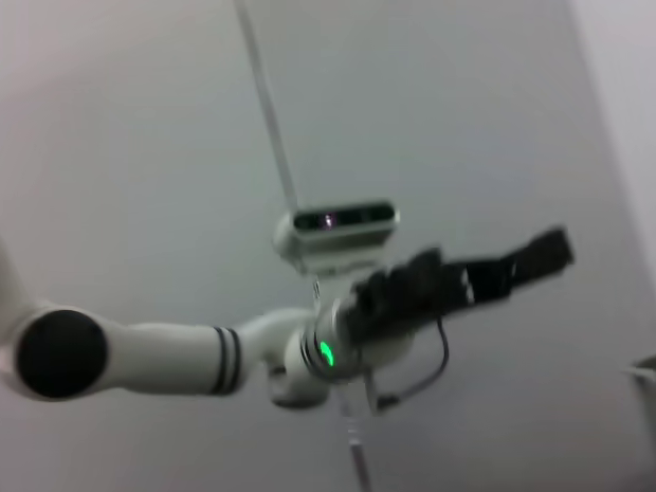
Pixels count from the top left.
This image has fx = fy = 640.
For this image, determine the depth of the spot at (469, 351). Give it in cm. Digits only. 73.4
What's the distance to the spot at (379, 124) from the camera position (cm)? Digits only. 76.0
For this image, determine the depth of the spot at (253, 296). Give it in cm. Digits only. 70.9
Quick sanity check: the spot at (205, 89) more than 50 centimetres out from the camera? Yes
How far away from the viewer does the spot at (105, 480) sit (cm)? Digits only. 67.1
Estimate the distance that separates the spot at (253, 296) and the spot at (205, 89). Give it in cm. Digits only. 24.5
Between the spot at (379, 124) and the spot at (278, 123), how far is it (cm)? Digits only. 11.9
